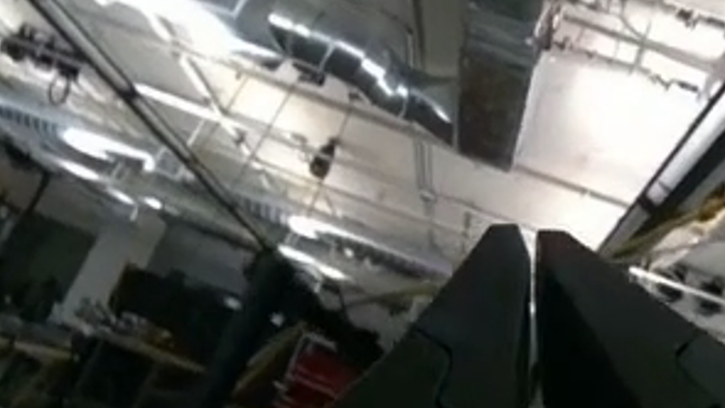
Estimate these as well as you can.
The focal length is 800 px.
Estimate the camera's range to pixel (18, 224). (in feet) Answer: Around 18.4 feet.
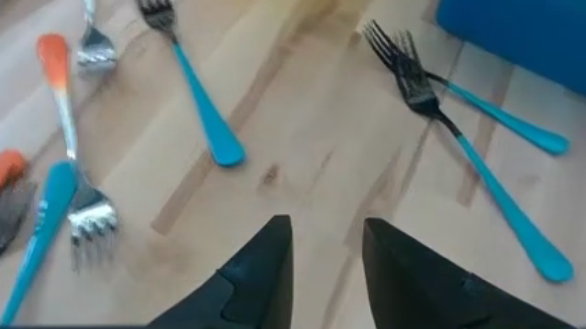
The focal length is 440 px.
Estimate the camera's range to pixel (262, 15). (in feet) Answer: Around 1.2 feet.
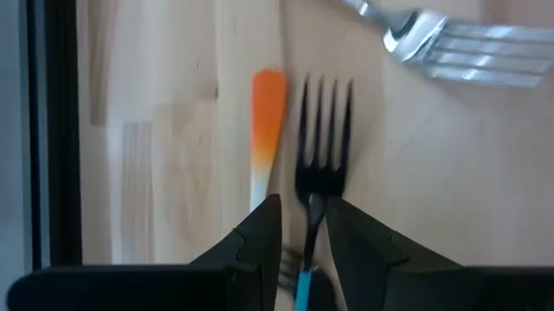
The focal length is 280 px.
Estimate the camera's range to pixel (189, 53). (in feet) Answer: Around 0.5 feet.
